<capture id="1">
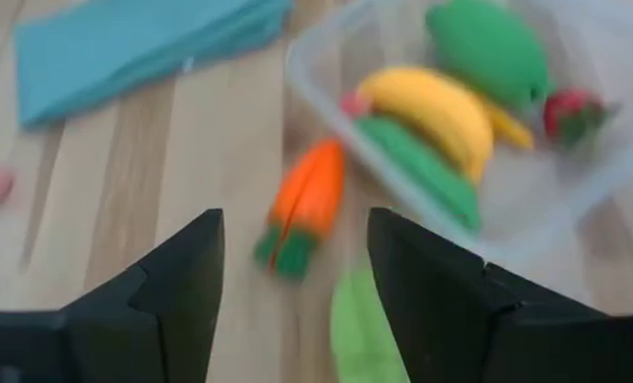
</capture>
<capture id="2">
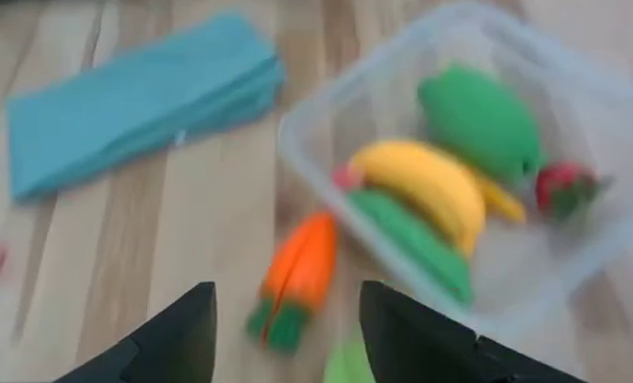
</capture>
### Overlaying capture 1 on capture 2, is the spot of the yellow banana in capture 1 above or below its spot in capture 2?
above

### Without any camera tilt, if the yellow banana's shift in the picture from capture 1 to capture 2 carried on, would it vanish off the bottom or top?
bottom

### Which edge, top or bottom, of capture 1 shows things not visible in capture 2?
bottom

